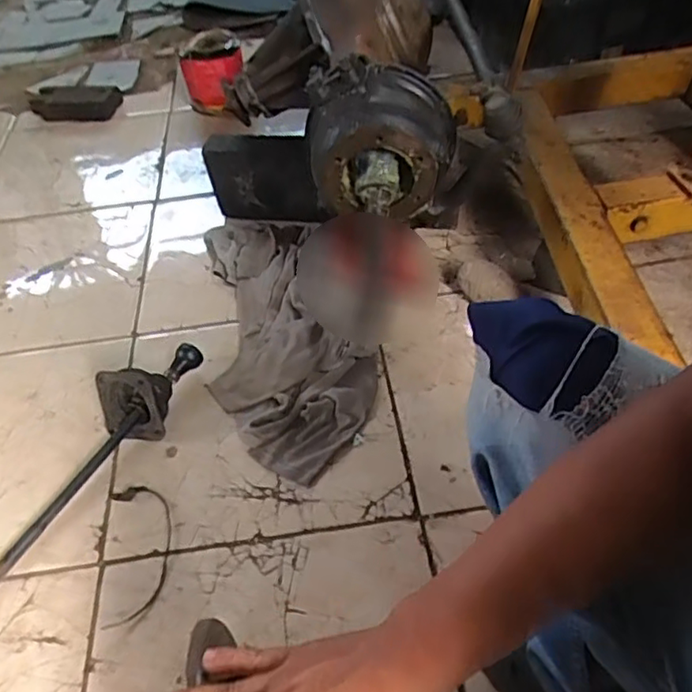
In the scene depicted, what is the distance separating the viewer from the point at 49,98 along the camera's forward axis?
1.43 m

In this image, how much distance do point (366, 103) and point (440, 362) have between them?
0.40 metres

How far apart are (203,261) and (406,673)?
0.90 meters

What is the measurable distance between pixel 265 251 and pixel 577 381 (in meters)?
0.77

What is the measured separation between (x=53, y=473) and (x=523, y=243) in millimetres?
833

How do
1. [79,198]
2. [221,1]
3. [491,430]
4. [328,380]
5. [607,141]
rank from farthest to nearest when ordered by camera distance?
[221,1], [79,198], [607,141], [328,380], [491,430]

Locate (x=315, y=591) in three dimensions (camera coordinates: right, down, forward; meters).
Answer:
(-0.036, 0.290, 0.742)

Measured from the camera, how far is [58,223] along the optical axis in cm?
123.5

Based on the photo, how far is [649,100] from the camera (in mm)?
1069

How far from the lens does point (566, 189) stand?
89.7 cm

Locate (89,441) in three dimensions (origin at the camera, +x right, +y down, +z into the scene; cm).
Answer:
(-36.6, 13.7, 89.6)

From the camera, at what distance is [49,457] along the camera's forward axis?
0.88 m

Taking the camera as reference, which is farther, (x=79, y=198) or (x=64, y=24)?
(x=64, y=24)

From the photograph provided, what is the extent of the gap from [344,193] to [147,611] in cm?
55.5

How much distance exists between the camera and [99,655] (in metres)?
0.71

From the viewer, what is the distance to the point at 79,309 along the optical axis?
1081mm

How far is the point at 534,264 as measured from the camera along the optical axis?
104.9cm

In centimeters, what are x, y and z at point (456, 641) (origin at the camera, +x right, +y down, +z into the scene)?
(6.0, 16.1, 34.2)

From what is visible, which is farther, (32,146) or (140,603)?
(32,146)

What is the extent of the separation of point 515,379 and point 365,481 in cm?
44.2

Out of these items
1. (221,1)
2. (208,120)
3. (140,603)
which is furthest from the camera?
(221,1)

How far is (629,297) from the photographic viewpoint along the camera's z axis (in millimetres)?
767

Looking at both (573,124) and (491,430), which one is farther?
(573,124)
